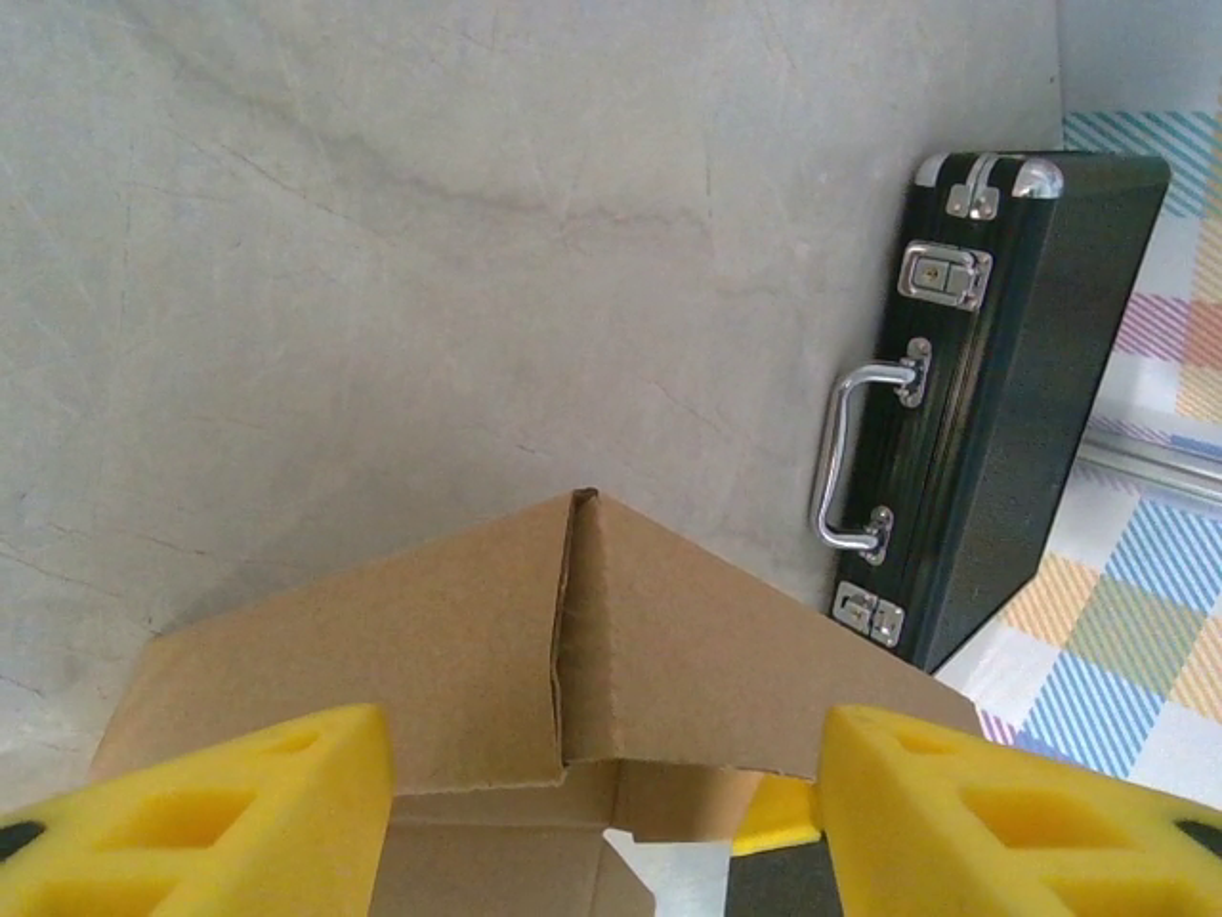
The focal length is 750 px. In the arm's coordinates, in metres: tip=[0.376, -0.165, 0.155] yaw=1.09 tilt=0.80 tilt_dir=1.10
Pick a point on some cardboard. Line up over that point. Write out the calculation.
Cardboard: at (579, 677)
Where the gripper would land: (570, 718)
Offset right in the picture: about 0.003 m
Offset up in the picture: about 0.003 m
Picture right, in the arm's axes = (cos(yaw), sin(yaw)) = (cos(1.09), sin(1.09)) = (0.462, 0.887)
Picture up, in the arm's axes = (-sin(yaw), cos(yaw)) = (-0.887, 0.462)
Move = offset right * picture right + offset up * picture up = 0.003 * (0.462, 0.887) + 0.003 * (-0.887, 0.462) = (-0.001, 0.004) m
Target = tip + move = (0.376, -0.165) + (-0.001, 0.004) = (0.375, -0.161) m
Distance to move = sqrt((-0.001)^2 + 0.004^2) = 0.004 m
Lined up before moving (within 0.02 m)? 0.004 < 0.02, so yes
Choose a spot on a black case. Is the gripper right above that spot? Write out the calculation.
Black case: at (965, 469)
Where the gripper would land: (570, 718)
Offset right in the picture: about 0.317 m
Offset up in the picture: about -0.094 m (as if seen from straight overhead; perspective puts the point's pixel above the landing spot)
Picture right, in the arm's axes = (cos(yaw), sin(yaw)) = (cos(1.09), sin(1.09)) = (0.462, 0.887)
Picture up, in the arm's axes = (-sin(yaw), cos(yaw)) = (-0.887, 0.462)
Move = offset right * picture right + offset up * picture up = 0.317 * (0.462, 0.887) + (-0.094) * (-0.887, 0.462) = (0.230, 0.238) m
Target = tip + move = (0.376, -0.165) + (0.230, 0.238) = (0.606, 0.073) m
Distance to move = sqrt(0.230^2 + 0.238^2) = 0.331 m
Lined up (within 0.02 m)? 0.331 >= 0.02, so no
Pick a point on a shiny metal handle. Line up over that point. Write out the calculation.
Shiny metal handle: at (905, 373)
Where the gripper would land: (570, 718)
Offset right in the picture: about 0.304 m
Offset up in the picture: about -0.049 m (as if seen from straight overhead; perspective puts the point's pixel above the landing spot)
Picture right, in the arm's axes = (cos(yaw), sin(yaw)) = (cos(1.09), sin(1.09)) = (0.462, 0.887)
Picture up, in the arm's axes = (-sin(yaw), cos(yaw)) = (-0.887, 0.462)
Move = offset right * picture right + offset up * picture up = 0.304 * (0.462, 0.887) + (-0.049) * (-0.887, 0.462) = (0.184, 0.247) m
Target = tip + move = (0.376, -0.165) + (0.184, 0.247) = (0.560, 0.082) m
Distance to move = sqrt(0.184^2 + 0.247^2) = 0.308 m
Lined up before moving (within 0.02 m)? 0.308 >= 0.02, so no
